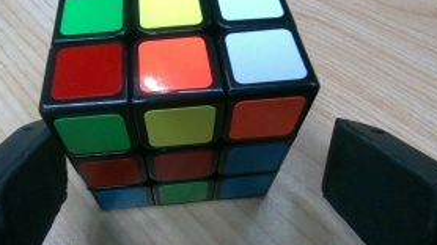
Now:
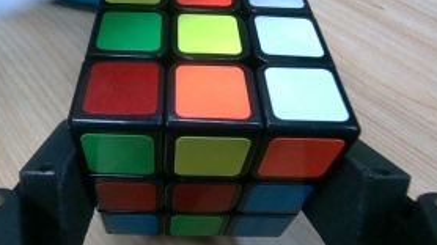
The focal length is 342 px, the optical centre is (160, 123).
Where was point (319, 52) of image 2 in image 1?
moved
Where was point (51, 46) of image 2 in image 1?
out of view
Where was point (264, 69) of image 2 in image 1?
moved
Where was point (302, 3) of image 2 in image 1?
moved
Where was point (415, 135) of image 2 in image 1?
[397, 45]
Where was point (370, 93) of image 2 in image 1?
[346, 5]
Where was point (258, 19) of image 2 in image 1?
moved
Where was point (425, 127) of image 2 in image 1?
[409, 36]
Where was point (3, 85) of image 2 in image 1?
out of view
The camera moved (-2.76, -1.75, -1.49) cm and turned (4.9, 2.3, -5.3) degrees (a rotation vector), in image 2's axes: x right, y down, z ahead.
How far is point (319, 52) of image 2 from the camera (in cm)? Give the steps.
In image 1: it moved, so can't triangulate
Depth by eye: about 7.5 cm
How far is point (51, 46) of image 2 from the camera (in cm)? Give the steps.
In image 1: out of view, so can't triangulate
Depth by eye: about 19.9 cm
